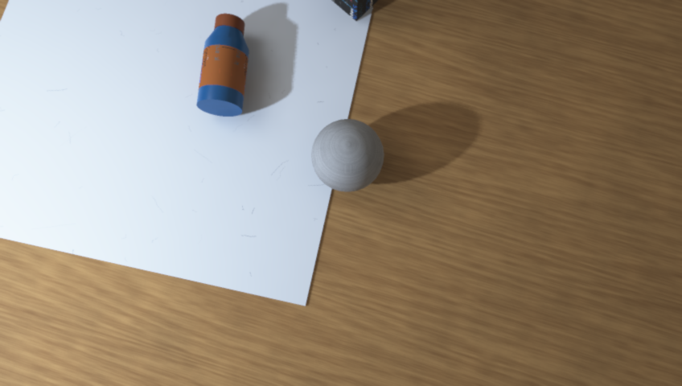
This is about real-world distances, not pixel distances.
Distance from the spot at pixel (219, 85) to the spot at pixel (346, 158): 0.15 m
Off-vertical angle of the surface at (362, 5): 0°
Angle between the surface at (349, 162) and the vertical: 63°
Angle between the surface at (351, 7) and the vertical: 0°
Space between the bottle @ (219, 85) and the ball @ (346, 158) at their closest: 0.08 m
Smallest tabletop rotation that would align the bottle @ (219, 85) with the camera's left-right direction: 86°
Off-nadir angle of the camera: 12°
